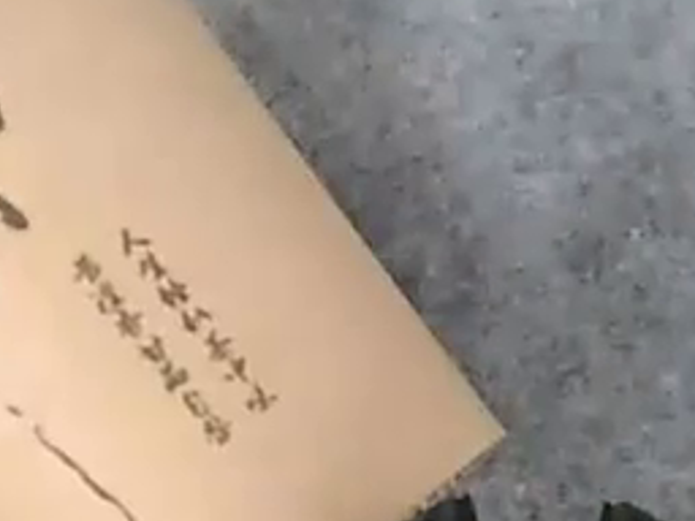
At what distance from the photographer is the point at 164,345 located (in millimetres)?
127

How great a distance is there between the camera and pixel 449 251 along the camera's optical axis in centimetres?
18.0

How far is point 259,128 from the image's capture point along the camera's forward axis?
0.146 m

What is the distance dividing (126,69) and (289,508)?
5.0 cm

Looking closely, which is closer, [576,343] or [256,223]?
[256,223]

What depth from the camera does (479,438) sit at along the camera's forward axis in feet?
0.452

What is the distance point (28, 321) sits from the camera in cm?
12.7

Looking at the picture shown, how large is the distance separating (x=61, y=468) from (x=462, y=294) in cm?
6.9

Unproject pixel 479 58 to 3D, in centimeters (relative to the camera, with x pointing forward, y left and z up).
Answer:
(18.5, -2.0, 3.0)

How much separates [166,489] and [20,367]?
19 mm

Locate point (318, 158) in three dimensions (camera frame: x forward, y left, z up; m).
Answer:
(0.187, 0.004, 0.015)

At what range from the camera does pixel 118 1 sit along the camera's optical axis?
5.59 inches

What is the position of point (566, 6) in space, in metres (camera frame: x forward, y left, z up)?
(0.183, -0.032, 0.038)

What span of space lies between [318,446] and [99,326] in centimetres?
2.5

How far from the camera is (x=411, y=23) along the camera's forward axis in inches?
7.43

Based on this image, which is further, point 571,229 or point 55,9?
point 571,229

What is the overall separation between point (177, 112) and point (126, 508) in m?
0.042

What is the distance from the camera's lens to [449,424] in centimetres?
13.5

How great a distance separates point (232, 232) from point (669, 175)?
2.84 inches

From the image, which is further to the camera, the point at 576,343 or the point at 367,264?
the point at 576,343

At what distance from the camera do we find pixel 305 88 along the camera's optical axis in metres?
0.190
